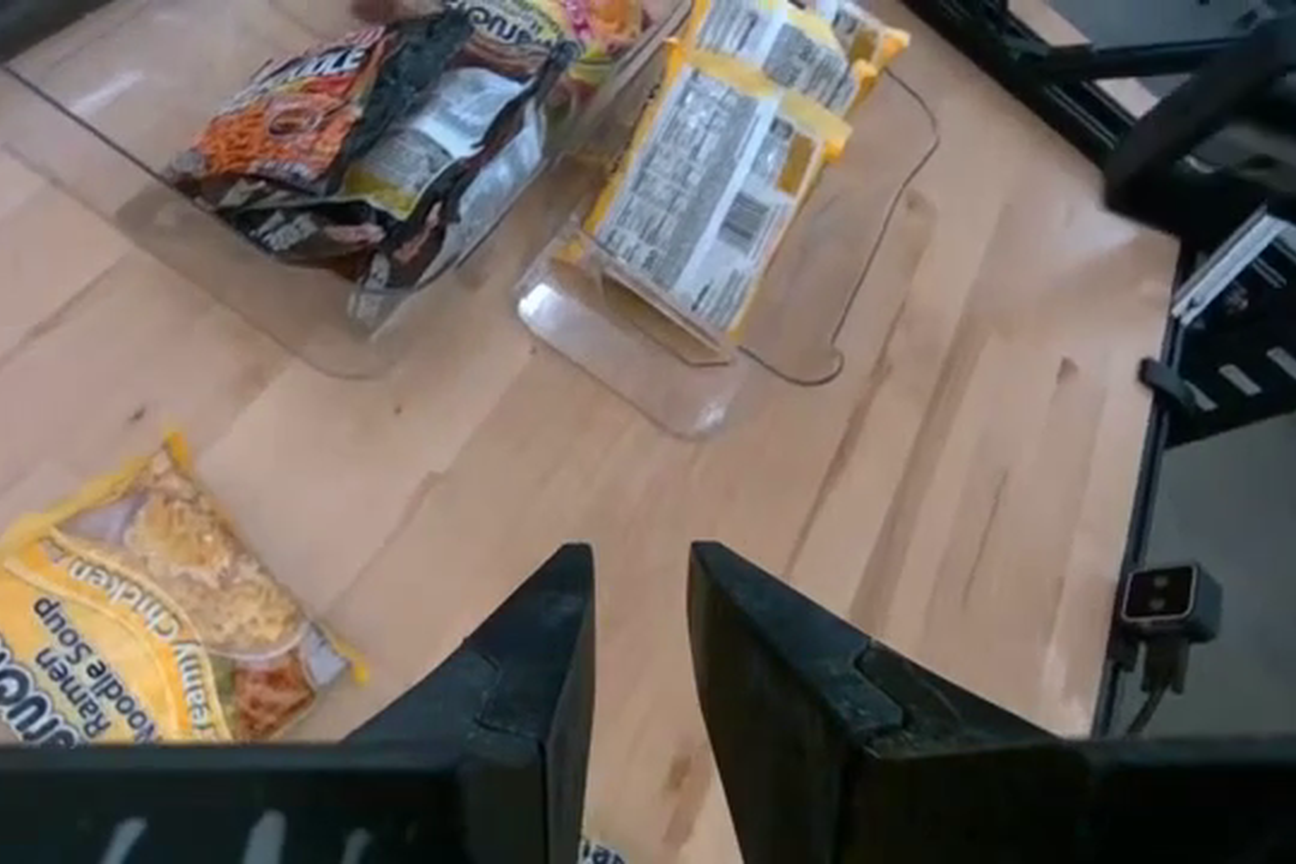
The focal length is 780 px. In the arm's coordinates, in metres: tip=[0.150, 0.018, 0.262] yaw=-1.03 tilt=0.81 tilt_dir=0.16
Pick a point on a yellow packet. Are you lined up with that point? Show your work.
Yellow packet: pixel (121, 627)
Spot straight below the gripper: (385, 697)
Error right in the image ≈ -0.105 m
Error up in the image ≈ 0.020 m
Image right, in the arm's axes = (cos(yaw), sin(yaw)) = (cos(-1.03), sin(-1.03)) = (0.515, -0.857)
Image up, in the arm's axes = (-sin(yaw), cos(yaw)) = (0.857, 0.515)
Move = error right × image right + error up × image up = -0.105 × (0.515, -0.857) + 0.020 × (0.857, 0.515) = (-0.037, 0.100) m
Target = tip + move = (0.150, 0.018) + (-0.037, 0.100) = (0.113, 0.118) m
Distance to move = √((-0.037)² + 0.100²) = 0.107 m
Lined up (within 0.02 m)? 0.107 ≥ 0.02, so no
